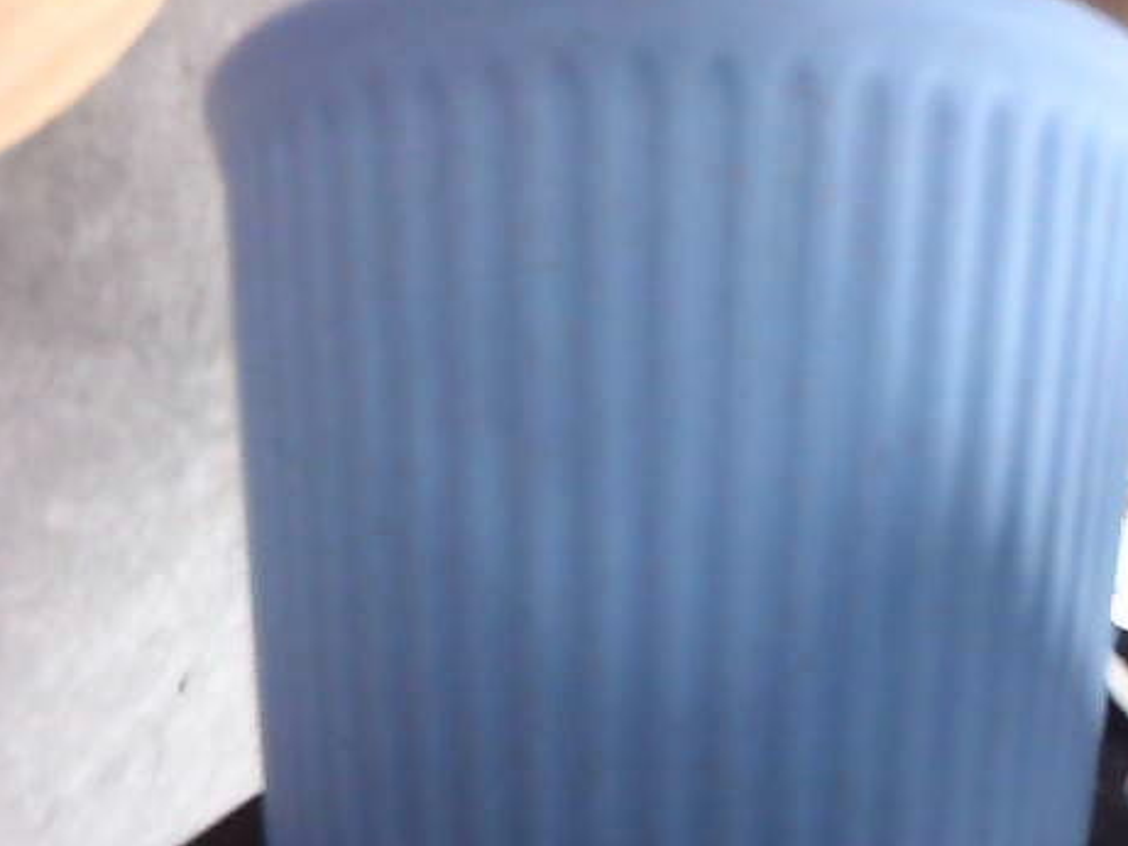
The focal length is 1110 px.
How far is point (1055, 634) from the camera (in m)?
0.069
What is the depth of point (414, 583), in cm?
6.3
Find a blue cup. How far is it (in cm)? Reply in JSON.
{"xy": [693, 277], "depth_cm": 5.8}
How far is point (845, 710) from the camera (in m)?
0.063
